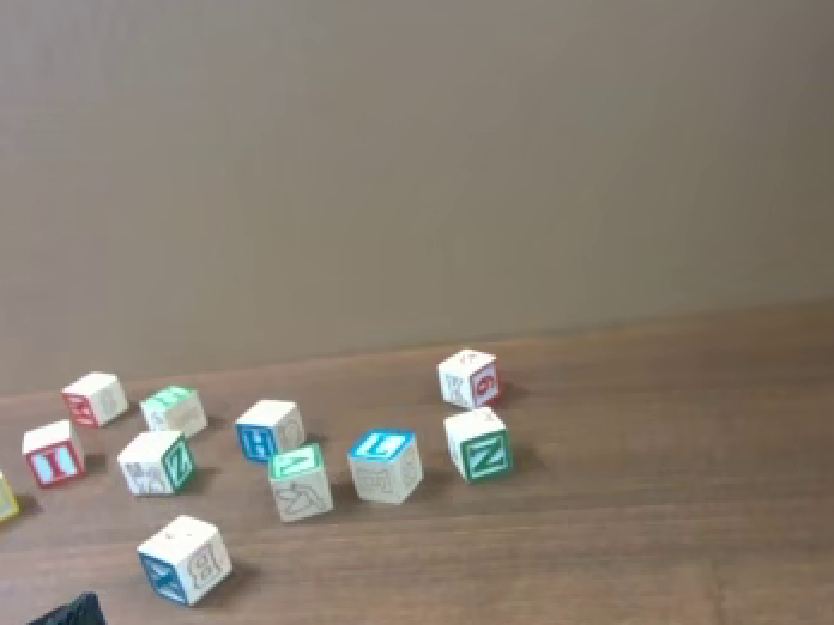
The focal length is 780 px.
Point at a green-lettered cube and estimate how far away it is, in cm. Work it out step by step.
Location: (478, 432)
Edges: (471, 413), (488, 478)
Size in pixels = sqrt((488 - 471)**2 + (478 - 413)**2) = 67 px
Physical size ~ 3.9 cm
Depth = focal length * physical size / size in pixels = 780 * 3.9 / 67 = 45.4 cm
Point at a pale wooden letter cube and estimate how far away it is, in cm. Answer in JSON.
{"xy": [94, 396], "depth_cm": 58.8}
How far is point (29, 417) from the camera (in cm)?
63.1
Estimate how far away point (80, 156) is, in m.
0.591
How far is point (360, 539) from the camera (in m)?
0.420
